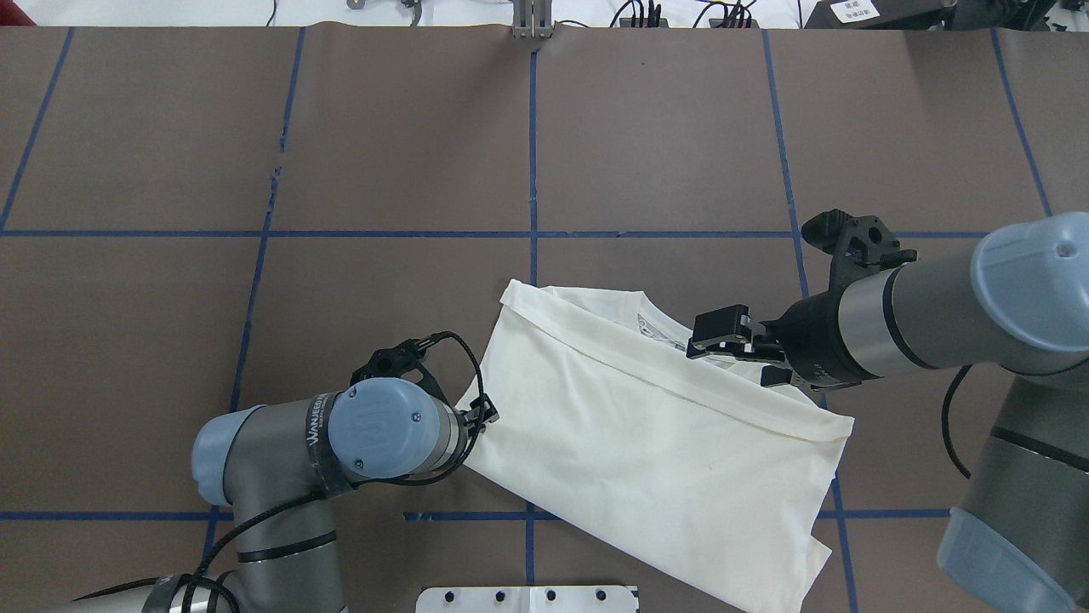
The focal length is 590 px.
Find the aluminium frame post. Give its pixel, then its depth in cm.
(531, 19), 98.9 cm
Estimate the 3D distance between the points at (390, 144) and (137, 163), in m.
0.394
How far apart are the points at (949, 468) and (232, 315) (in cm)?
100.5
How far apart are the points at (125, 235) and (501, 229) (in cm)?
56.4
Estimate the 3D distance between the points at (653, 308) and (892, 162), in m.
0.469
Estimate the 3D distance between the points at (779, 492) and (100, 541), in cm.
84.7
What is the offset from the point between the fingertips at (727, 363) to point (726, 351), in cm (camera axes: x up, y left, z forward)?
1.7, 2.1, -6.4
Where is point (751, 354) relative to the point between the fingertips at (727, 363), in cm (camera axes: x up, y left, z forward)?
1.5, 0.4, -8.2
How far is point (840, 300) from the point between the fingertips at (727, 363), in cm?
18.0
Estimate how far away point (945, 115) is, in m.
0.982
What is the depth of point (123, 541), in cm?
73.8
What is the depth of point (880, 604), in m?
0.729
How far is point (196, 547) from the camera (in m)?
0.740
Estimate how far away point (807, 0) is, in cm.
120.6
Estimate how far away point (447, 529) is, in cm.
75.3
